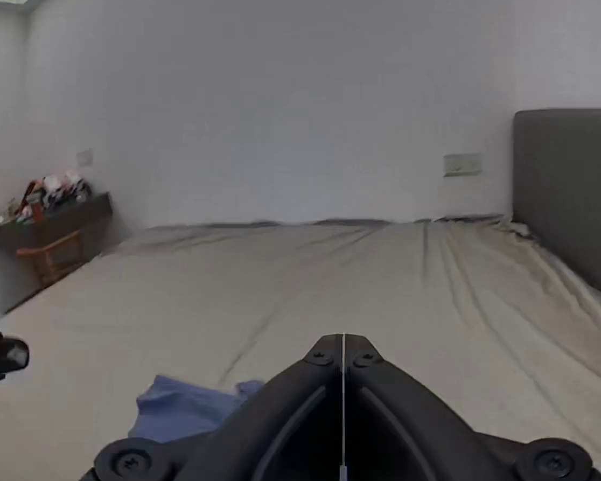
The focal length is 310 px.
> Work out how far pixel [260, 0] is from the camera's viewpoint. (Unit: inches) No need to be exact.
I'd estimate 44 in.
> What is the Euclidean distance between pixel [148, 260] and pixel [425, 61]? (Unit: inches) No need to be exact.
About 58 in apart.
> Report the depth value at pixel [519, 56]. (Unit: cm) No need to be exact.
Maybe 95 cm.
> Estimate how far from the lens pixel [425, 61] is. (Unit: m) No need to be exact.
I'd estimate 1.08 m.
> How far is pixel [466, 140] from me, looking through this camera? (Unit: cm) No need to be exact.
Estimated at 116 cm.
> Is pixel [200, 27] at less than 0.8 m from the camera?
no
